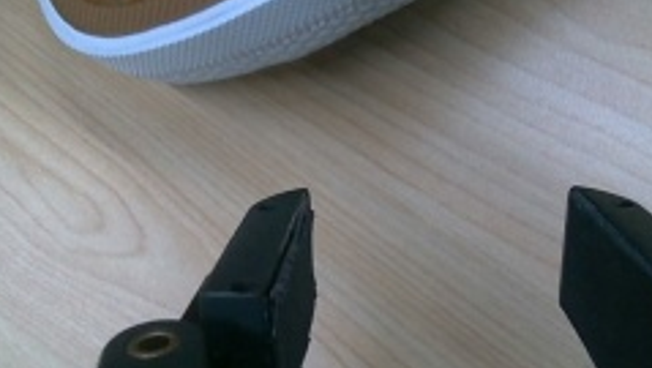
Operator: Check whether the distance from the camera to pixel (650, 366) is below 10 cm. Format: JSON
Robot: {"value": true}
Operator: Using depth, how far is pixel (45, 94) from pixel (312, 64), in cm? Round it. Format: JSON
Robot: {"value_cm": 8}
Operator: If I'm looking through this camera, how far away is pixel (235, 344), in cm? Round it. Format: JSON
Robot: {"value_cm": 7}
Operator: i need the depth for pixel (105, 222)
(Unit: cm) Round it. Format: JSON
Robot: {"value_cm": 17}
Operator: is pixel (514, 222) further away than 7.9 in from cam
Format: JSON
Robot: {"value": false}
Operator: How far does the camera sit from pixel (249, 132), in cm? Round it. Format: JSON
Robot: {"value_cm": 17}
